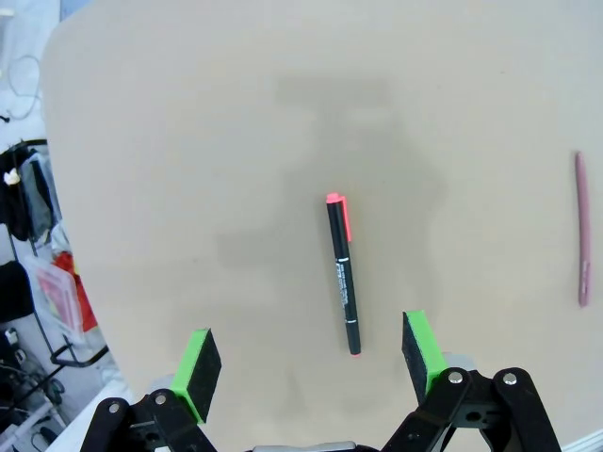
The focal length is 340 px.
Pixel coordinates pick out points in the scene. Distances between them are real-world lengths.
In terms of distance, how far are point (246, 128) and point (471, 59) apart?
177 millimetres

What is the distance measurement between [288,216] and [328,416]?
0.202m

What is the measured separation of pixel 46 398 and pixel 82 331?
1.212 m

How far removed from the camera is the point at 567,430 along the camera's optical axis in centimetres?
28.0

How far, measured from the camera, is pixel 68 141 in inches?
10.48

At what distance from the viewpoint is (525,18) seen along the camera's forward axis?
19.1 cm

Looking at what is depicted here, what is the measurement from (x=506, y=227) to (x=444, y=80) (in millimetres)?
122

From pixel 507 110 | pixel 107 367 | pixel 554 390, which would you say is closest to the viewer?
pixel 507 110

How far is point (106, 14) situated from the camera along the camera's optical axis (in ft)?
0.760

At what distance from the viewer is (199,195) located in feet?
0.860

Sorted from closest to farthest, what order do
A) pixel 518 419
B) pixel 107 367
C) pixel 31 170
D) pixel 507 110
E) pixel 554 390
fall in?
pixel 518 419
pixel 507 110
pixel 554 390
pixel 31 170
pixel 107 367

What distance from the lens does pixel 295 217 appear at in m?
0.257

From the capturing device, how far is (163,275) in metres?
0.285

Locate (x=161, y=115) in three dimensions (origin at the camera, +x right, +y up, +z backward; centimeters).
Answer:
(-11.6, 9.4, -25.0)

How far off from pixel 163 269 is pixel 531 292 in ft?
1.060

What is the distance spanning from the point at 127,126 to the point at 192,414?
0.243 meters

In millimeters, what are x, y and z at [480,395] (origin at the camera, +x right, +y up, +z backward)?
(56, -52, -89)

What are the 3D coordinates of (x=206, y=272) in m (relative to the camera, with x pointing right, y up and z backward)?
(-0.082, -0.034, -0.278)

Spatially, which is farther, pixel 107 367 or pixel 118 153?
pixel 107 367

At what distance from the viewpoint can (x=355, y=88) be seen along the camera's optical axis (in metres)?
0.227

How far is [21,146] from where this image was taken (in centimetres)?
117.6

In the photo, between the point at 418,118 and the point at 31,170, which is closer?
the point at 418,118
